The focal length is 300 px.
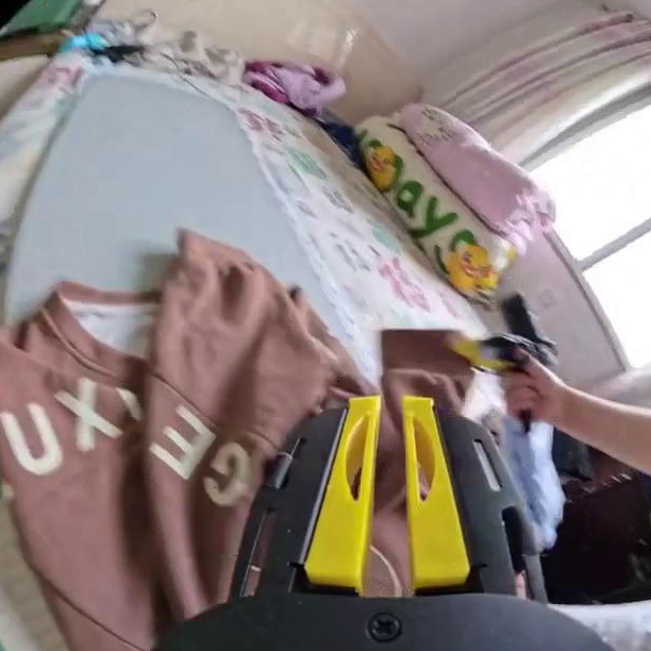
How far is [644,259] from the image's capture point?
47.41 inches

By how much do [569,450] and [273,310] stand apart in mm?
1137

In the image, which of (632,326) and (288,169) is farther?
(632,326)

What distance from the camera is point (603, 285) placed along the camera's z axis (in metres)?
1.393

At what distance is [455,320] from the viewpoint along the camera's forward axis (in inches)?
41.63

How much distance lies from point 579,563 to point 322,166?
199.3 centimetres

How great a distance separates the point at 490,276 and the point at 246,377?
1.300 metres

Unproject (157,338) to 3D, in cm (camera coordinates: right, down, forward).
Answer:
(-16.6, 0.6, 27.9)

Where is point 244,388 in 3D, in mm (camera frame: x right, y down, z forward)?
(-89, 64, 316)

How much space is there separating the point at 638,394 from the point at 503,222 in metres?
1.186

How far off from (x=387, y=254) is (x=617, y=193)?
187.7 centimetres

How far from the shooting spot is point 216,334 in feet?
1.103

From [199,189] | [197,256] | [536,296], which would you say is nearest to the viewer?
[197,256]

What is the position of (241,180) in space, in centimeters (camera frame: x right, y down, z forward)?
(-19.1, -32.1, 62.9)

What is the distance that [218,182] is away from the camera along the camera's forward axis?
564mm

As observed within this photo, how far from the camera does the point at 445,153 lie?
1212mm

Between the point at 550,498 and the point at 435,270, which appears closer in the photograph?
the point at 550,498

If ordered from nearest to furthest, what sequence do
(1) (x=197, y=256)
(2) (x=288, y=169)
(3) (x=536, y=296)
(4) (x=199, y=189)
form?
(1) (x=197, y=256) → (4) (x=199, y=189) → (2) (x=288, y=169) → (3) (x=536, y=296)

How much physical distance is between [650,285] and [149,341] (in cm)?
239.2

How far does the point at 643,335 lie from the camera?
118.6cm

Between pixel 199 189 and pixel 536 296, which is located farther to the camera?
pixel 536 296

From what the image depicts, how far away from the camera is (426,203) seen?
126.1 cm

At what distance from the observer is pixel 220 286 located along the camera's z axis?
0.355 meters
